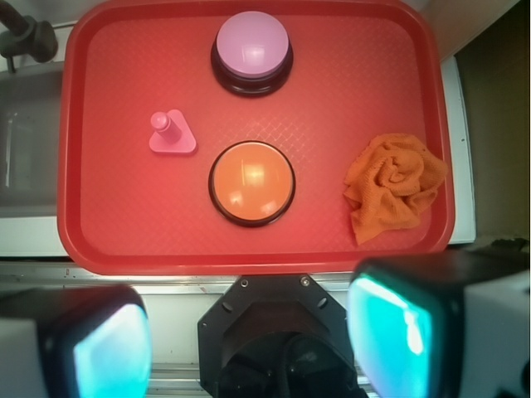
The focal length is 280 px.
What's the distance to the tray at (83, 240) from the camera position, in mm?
Approximately 266 millimetres.

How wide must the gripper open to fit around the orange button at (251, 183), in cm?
Approximately 7.5 centimetres.

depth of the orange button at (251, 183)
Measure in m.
Approximately 0.243 metres.

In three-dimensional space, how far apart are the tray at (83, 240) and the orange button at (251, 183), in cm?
Approximately 17.8 centimetres.

